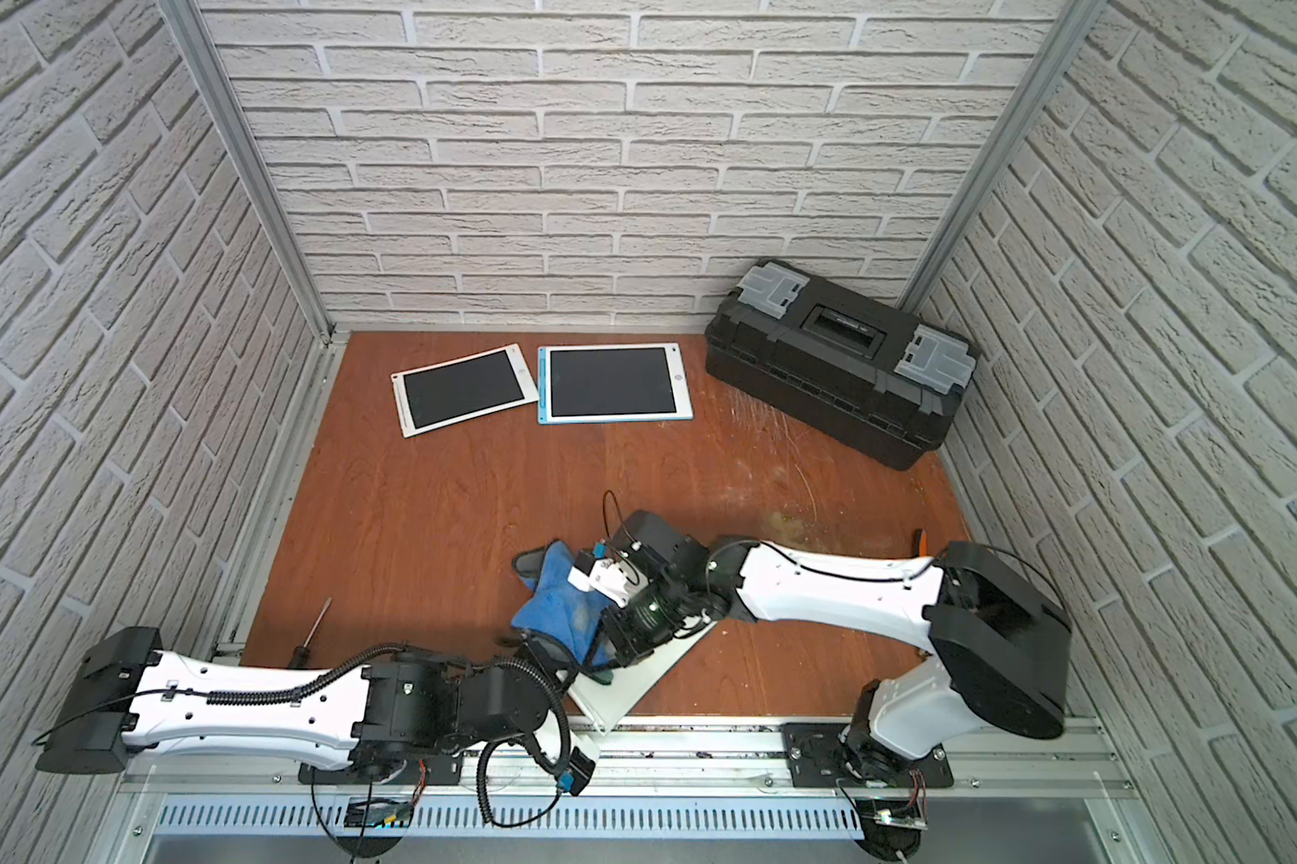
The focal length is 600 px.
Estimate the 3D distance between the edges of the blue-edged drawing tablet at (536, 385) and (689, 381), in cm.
29.2
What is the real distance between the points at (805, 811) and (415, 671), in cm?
51.3
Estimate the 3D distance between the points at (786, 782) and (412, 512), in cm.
64.7
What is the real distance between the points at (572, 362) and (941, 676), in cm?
79.0
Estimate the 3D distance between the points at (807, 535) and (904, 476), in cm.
22.3
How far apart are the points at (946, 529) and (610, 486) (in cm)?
54.4
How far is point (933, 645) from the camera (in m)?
0.439
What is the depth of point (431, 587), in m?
0.895
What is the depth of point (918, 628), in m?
0.462
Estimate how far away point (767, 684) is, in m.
0.814
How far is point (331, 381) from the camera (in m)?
1.154
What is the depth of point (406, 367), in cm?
115.9
